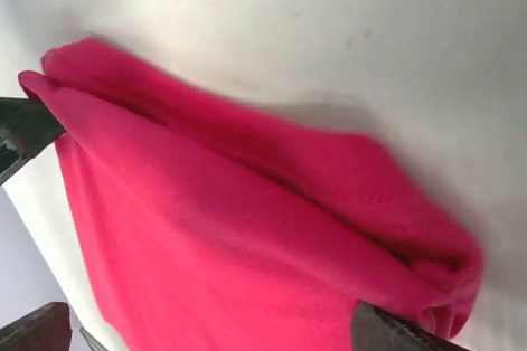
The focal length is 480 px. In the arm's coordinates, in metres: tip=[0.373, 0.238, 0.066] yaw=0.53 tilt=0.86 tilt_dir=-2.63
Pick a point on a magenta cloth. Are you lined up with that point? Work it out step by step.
Magenta cloth: pixel (255, 220)
Spot straight below the gripper: (276, 257)
Gap right in the picture ≈ -0.012 m
Gap up in the picture ≈ 0.008 m
Picture right, in the arm's axes = (cos(yaw), sin(yaw)) = (cos(0.53), sin(0.53)) = (0.863, 0.506)
Picture up, in the arm's axes = (-sin(yaw), cos(yaw)) = (-0.506, 0.863)
Move = gap right · picture right + gap up · picture up = -0.012 · (0.863, 0.506) + 0.008 · (-0.506, 0.863) = (-0.014, 0.001) m
New position = tip + move = (0.373, 0.238) + (-0.014, 0.001) = (0.359, 0.239) m
Distance to move = √((-0.014)² + 0.001²) = 0.014 m
Lined up (within 0.02 m)? 0.014 < 0.02, so yes
